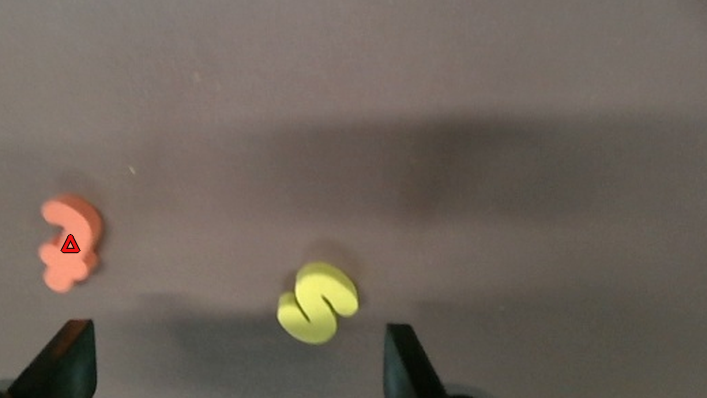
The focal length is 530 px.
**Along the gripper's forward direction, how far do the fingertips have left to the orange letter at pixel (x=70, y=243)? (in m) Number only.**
0.009

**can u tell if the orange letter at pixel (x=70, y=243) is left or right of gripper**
left

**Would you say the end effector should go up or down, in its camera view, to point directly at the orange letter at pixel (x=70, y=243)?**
up

